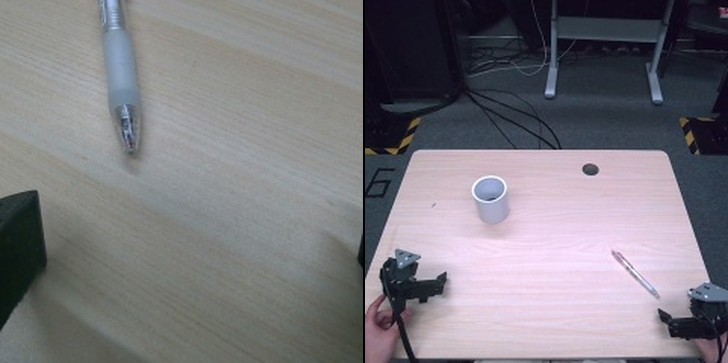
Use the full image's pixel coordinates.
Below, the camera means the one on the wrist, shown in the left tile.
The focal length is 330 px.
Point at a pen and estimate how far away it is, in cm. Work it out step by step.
Position in the image: (120, 71)
Edge pixels: (107, 78), (137, 74)
Apparent span = √((137 - 107)² + (78 - 74)²) = 30 px
Real span ≈ 1.1 cm
Distance from the camera = focal length · real span / apparent span = 330 · 1.1 / 30 = 12.1 cm
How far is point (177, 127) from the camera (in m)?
0.121
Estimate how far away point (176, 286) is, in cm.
9.7
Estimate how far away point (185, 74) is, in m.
0.133
